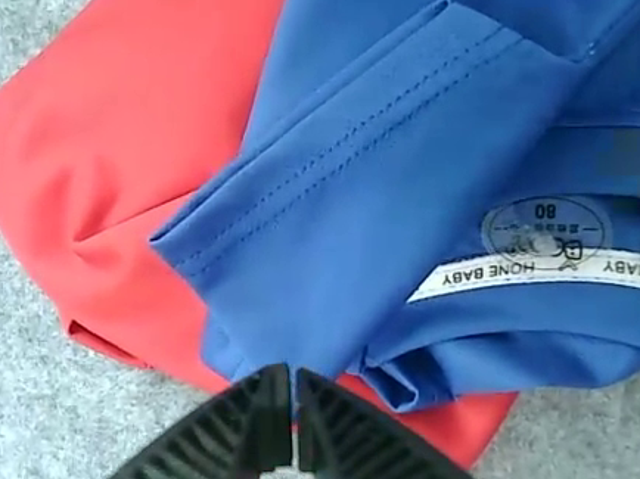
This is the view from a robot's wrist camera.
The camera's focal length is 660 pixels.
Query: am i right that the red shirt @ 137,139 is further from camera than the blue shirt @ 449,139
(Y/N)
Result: Y
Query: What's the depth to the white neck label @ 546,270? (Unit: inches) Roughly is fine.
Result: It's about 8in away.
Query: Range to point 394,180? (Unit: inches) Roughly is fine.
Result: Approximately 7in.
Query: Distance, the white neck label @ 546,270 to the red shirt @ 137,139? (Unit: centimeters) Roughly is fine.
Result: It's about 13cm.
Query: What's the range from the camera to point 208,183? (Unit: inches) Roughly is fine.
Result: Close to 7in.
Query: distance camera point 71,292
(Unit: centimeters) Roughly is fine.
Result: About 22cm from the camera.
